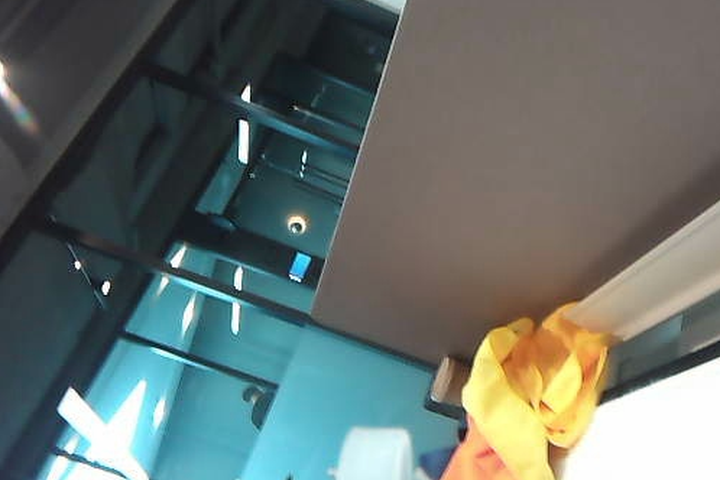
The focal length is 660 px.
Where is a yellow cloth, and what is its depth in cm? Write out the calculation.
Position in the image: (532, 386)
Edge pixels: (472, 373), (588, 426)
Apparent size = √((588 − 472)² + (426 − 373)²) = 128 px
Actual size ≈ 14.0 cm
Distance from the camera = focal length × actual size / apparent size = 660 × 14.0 / 128 = 72.2 cm
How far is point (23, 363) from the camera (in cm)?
345.4
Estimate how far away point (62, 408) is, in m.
3.808
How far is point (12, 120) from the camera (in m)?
2.881
